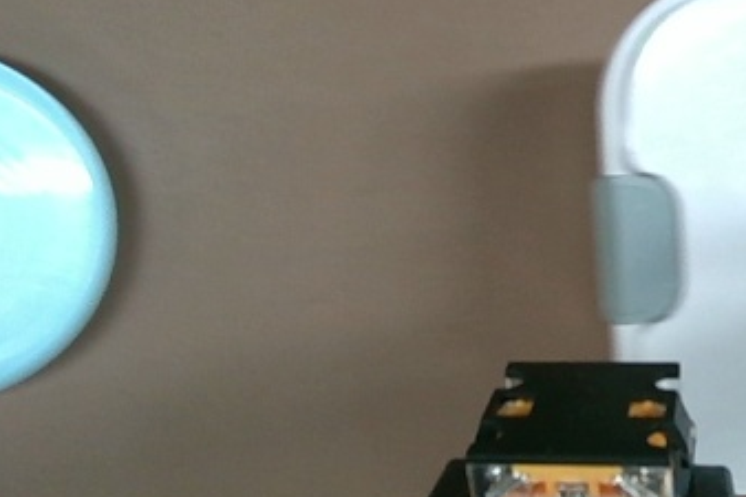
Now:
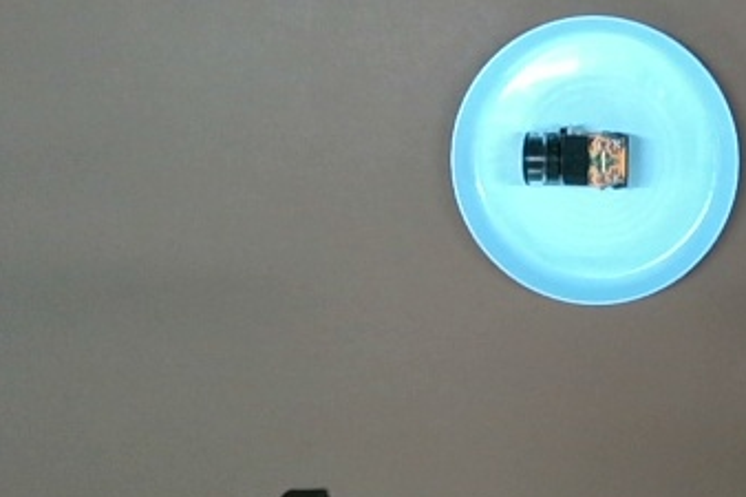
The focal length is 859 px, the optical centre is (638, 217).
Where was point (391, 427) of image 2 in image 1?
out of view
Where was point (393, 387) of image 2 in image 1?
out of view
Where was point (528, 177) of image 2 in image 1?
out of view
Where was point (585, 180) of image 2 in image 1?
out of view
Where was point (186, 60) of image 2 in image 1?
out of view
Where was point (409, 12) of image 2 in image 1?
out of view
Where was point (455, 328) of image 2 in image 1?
out of view
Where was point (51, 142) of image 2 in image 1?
out of view
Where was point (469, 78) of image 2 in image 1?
out of view
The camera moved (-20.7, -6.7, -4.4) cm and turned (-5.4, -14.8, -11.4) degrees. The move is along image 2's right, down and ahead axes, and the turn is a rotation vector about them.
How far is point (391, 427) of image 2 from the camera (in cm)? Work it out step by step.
In image 1: out of view, so can't triangulate
Depth ≈ 60.3 cm
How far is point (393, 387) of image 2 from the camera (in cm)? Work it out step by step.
In image 1: out of view, so can't triangulate
Depth ≈ 59.8 cm
